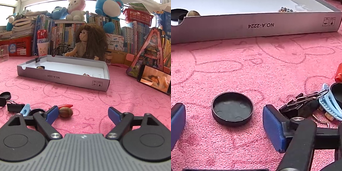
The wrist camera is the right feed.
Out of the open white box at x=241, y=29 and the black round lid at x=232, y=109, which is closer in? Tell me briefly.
Closer: the black round lid
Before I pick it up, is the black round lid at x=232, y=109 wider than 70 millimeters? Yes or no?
no
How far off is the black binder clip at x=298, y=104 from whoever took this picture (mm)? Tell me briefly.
Estimated at 173 millimeters.
